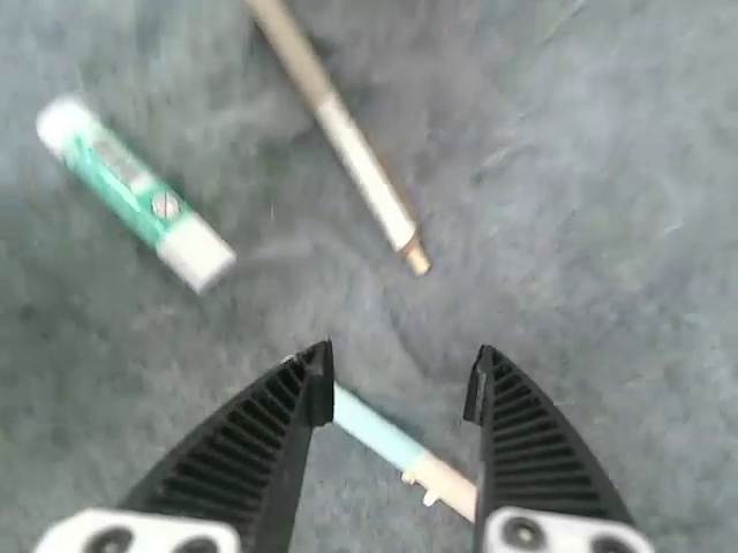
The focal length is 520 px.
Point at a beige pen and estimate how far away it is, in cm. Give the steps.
Location: (334, 127)
Opposite edges: (329, 140), (355, 124)
Size in pixels = sqrt((355 - 329)^2 + (140 - 124)^2) = 31 px
True size ≈ 1.2 cm
Depth = focal length * true size / size in pixels = 520 * 1.2 / 31 = 20.1 cm
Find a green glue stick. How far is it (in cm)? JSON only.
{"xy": [134, 189], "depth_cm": 18.7}
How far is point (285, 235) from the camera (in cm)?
20.6
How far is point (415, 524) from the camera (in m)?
0.206
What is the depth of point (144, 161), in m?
0.204
